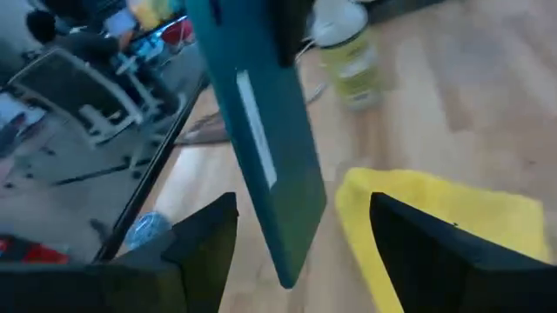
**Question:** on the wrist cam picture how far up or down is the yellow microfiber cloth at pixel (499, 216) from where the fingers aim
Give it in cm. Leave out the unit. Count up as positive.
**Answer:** -7.8

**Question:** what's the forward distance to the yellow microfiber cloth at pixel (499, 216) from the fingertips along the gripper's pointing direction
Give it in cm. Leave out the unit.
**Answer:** 12.2

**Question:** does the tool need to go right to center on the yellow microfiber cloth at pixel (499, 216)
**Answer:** yes

